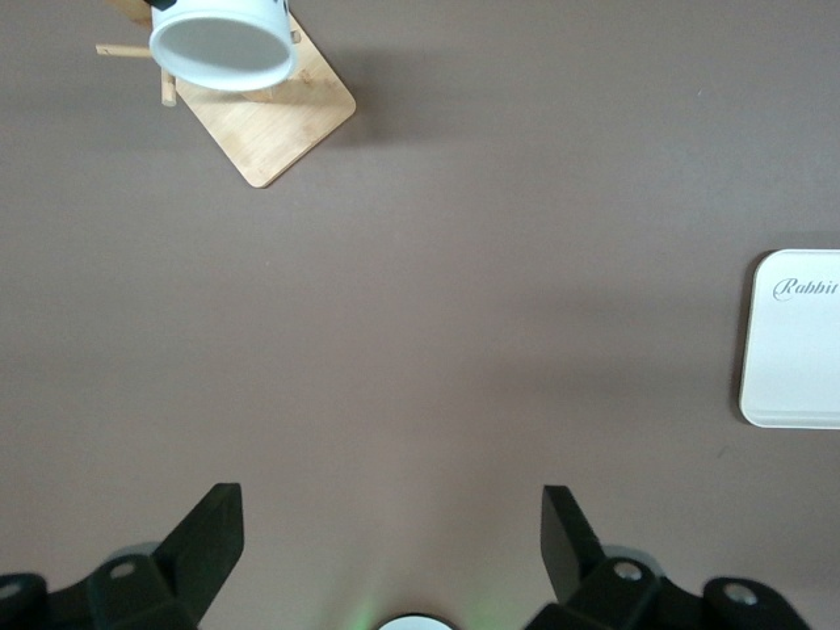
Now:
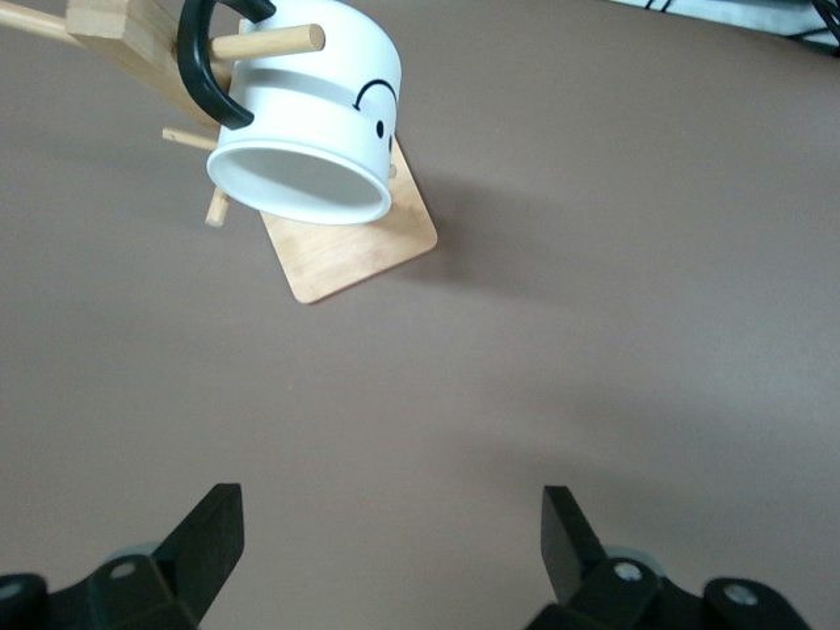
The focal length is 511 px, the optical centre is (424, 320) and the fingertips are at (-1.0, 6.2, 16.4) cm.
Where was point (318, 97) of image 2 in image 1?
out of view
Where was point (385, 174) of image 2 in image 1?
[286, 33]
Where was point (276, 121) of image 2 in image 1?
out of view
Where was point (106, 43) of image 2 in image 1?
out of view
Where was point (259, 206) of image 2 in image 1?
[197, 85]
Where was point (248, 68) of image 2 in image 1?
out of view
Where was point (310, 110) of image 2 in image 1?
out of view
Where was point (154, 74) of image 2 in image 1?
out of view
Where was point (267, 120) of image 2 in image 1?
out of view
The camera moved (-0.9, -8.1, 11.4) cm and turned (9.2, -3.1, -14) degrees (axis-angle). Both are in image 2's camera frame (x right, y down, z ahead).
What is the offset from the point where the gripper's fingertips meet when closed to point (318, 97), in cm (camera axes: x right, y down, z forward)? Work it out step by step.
Same point in image 1: out of view, so can't triangulate
Estimated depth ~ 22.6 cm
Right of the camera = (x - centre x) * depth / focal length = (318 - 424) * 22.6 / 511 = -4.7 cm
Down from the camera = (y - centre y) * depth / focal length = (97 - 320) * 22.6 / 511 = -9.9 cm
From the fingertips = (right, down, depth) - fingertips = (-4.7, -9.9, 22.6) - (-1.0, 6.2, 16.4) = (-3.7, -16.1, 6.2) cm
Between the fingers? no
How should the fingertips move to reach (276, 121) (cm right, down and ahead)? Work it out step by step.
Same point in image 1: out of view, so can't triangulate
Estimated depth ~ 22.4 cm
Right of the camera = (x - centre x) * depth / focal length = (276 - 424) * 22.4 / 511 = -6.5 cm
Down from the camera = (y - centre y) * depth / focal length = (121 - 320) * 22.4 / 511 = -8.7 cm
From the fingertips = (right, down, depth) - fingertips = (-6.5, -8.7, 22.4) - (-1.0, 6.2, 16.4) = (-5.5, -14.9, 6.0) cm
Between the fingers? no
